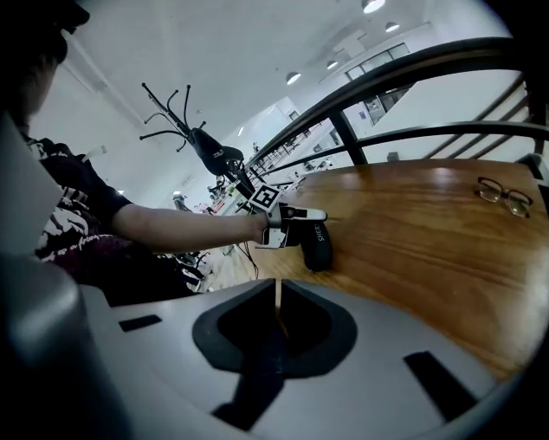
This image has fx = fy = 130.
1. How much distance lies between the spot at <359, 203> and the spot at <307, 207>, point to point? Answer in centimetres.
17.5 cm
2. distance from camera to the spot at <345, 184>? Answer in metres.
0.366 m
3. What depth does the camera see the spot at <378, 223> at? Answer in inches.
8.9 in
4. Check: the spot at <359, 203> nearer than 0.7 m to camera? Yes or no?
Yes
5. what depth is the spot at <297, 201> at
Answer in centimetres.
51.1 cm
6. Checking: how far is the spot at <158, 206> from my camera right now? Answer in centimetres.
378.9 cm
